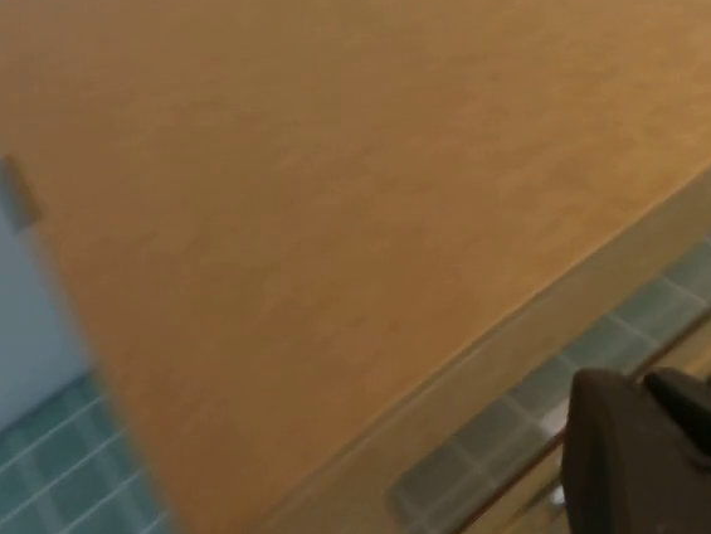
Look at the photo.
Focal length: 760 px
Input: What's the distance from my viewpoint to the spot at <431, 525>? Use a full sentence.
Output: Looking through the camera, the spot at <431, 525> is about 477 mm away.
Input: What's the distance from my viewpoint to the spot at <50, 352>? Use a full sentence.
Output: Looking through the camera, the spot at <50, 352> is about 553 mm away.
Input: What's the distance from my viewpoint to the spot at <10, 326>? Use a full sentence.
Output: Looking through the camera, the spot at <10, 326> is about 519 mm away.
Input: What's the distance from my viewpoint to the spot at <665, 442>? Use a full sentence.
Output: Looking through the camera, the spot at <665, 442> is about 92 mm away.
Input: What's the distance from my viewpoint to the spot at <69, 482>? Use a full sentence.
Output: Looking through the camera, the spot at <69, 482> is about 557 mm away.
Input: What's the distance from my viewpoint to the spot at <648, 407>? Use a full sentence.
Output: Looking through the camera, the spot at <648, 407> is about 101 mm away.
